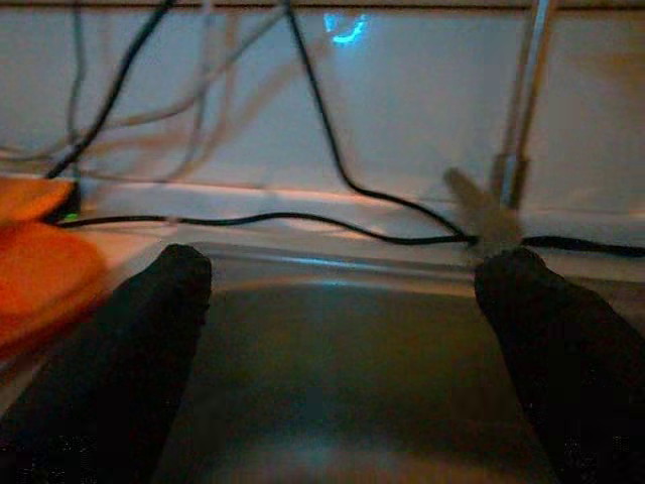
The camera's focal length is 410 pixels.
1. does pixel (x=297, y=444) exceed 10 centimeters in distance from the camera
Yes
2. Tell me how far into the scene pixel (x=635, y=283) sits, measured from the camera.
~0.300 meters
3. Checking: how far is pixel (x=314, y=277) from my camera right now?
~0.306 meters
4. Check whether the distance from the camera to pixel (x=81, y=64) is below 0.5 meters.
Yes
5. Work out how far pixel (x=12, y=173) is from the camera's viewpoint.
~0.400 meters
